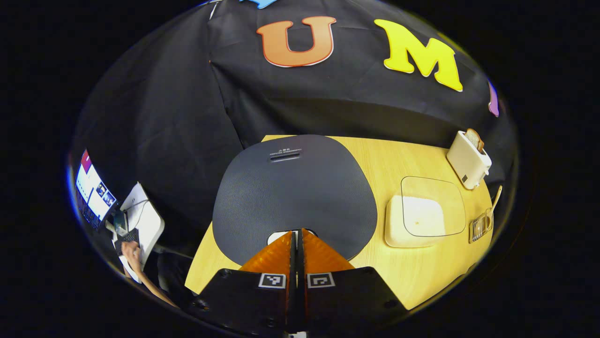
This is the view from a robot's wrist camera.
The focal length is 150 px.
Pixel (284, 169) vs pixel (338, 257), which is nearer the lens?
pixel (338, 257)

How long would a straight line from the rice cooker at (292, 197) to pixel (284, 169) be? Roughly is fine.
5 cm

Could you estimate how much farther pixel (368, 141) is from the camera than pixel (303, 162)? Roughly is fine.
33 cm

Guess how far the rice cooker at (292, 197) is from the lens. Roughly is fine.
18 cm

